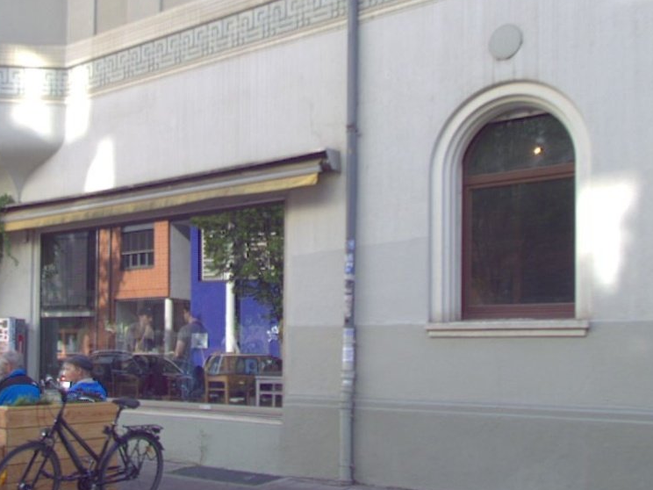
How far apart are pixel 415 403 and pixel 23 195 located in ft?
22.1

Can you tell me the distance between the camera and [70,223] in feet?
38.0

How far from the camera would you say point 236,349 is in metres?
11.9

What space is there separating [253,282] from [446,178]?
11846 millimetres

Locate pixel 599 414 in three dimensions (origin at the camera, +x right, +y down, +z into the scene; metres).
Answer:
(2.23, 1.38, 7.53)

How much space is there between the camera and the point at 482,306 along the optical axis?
28.3 ft

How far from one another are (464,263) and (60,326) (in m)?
6.26

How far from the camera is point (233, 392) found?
10.1m

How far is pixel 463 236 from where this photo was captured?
8693 mm

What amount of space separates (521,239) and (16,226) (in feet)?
22.6

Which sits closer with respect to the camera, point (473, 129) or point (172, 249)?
point (473, 129)

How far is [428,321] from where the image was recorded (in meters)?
8.51

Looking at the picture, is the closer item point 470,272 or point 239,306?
point 470,272

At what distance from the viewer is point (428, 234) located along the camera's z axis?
864 cm

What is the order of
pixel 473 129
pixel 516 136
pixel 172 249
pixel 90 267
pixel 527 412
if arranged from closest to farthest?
pixel 527 412 → pixel 473 129 → pixel 516 136 → pixel 90 267 → pixel 172 249

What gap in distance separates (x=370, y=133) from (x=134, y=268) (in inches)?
352

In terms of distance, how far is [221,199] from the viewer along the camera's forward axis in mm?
10139

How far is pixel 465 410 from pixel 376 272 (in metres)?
1.61

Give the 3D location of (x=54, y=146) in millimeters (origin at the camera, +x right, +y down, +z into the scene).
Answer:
(-3717, -1329, 11772)

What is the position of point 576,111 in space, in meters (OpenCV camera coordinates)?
(2.10, -1.09, 8.06)

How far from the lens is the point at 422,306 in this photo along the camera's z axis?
338 inches

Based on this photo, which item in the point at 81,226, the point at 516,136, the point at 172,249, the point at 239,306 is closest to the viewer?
the point at 516,136
